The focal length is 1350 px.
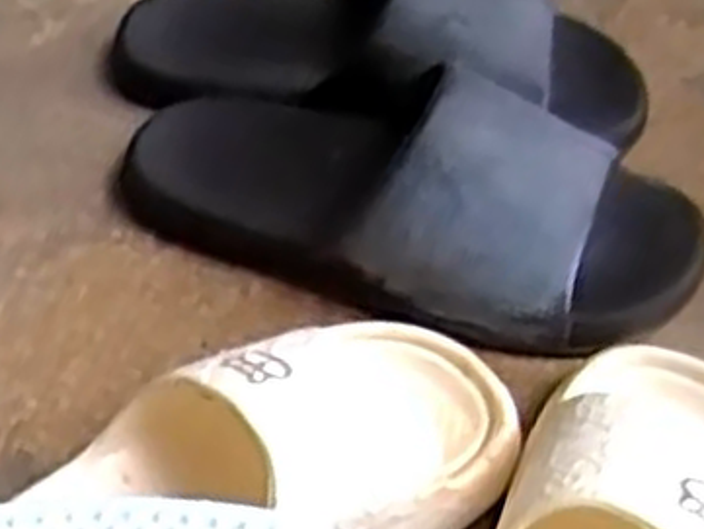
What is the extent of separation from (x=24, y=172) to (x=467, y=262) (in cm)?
23.0

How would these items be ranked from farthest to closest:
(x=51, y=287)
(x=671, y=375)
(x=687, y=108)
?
(x=687, y=108)
(x=51, y=287)
(x=671, y=375)

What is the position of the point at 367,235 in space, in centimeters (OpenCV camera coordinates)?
(0.7, -1.2, 57.6)

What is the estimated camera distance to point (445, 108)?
1.901ft

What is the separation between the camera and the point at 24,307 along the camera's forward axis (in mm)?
607

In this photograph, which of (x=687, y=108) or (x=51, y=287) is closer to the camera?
(x=51, y=287)

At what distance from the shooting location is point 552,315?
0.57 metres

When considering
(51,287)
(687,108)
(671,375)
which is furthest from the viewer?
(687,108)

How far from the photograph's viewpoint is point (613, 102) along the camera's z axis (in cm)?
67.3

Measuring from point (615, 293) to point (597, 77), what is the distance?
153 millimetres

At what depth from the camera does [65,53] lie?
0.72 meters

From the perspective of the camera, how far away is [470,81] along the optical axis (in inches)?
23.40

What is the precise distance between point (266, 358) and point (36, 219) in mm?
182

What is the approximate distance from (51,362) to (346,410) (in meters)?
0.15

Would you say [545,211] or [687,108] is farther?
[687,108]

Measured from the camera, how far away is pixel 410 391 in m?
0.54

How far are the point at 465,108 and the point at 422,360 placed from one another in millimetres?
111

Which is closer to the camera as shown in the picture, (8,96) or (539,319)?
(539,319)

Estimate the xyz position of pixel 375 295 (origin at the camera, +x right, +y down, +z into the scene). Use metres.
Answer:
(0.010, 0.014, 0.586)

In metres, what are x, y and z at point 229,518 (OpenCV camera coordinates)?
(-0.033, 0.067, 0.356)

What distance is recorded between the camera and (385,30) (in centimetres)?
62.5

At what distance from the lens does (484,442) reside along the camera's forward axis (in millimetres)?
530

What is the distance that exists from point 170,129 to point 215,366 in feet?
0.62
